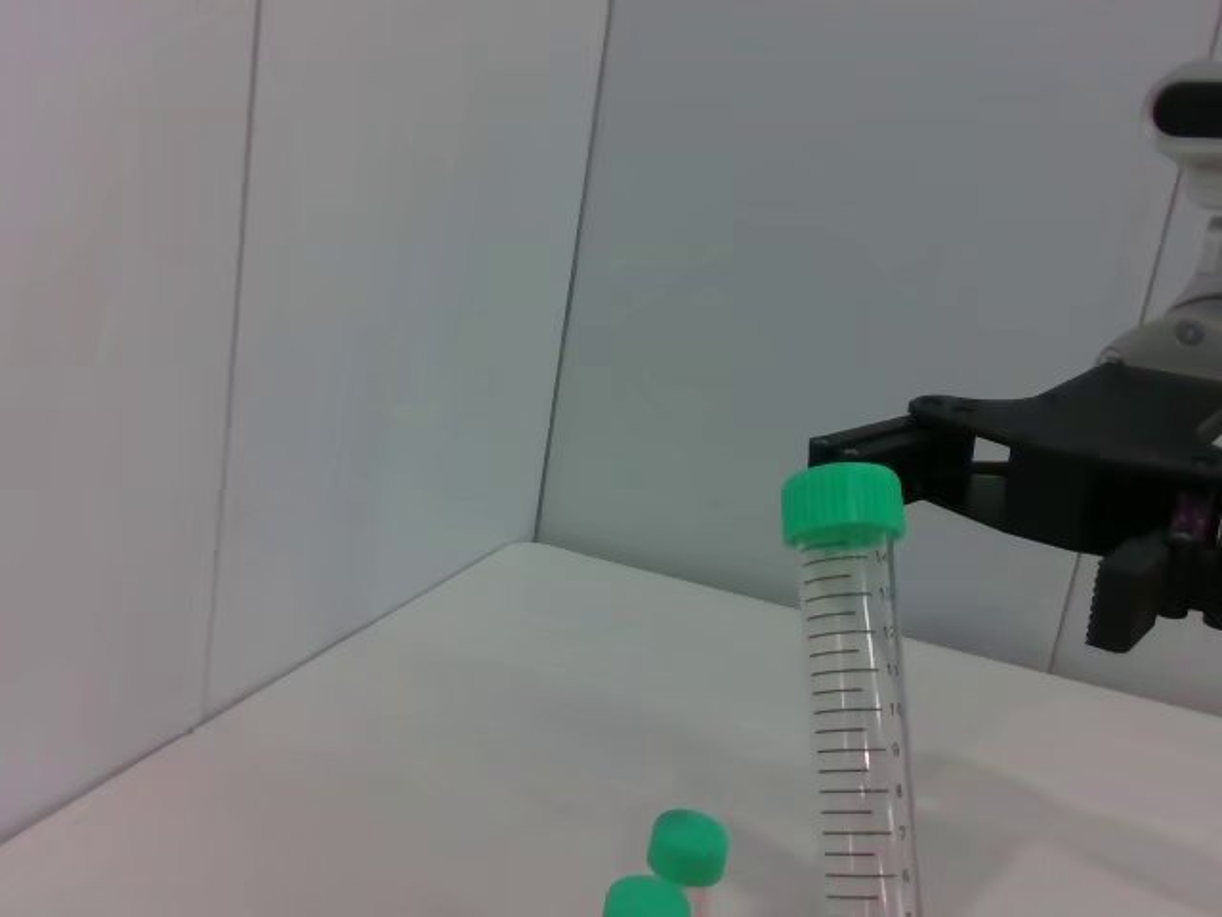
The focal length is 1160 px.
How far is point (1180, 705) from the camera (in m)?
0.800
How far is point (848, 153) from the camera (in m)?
0.789
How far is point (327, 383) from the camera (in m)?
0.583
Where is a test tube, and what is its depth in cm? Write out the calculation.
Position in the image: (690, 841)
Endpoints: (647, 855), (724, 869)
Apparent size = √((724 - 647)² + (869 - 855)²) = 78 px
True size ≈ 2.0 cm
Distance = focal length · true size / apparent size = 1160 · 2.0 / 78 = 29.7 cm
